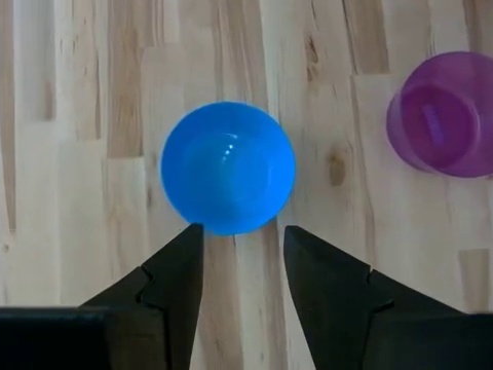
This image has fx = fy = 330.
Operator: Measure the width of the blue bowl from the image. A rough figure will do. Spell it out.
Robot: Five inches
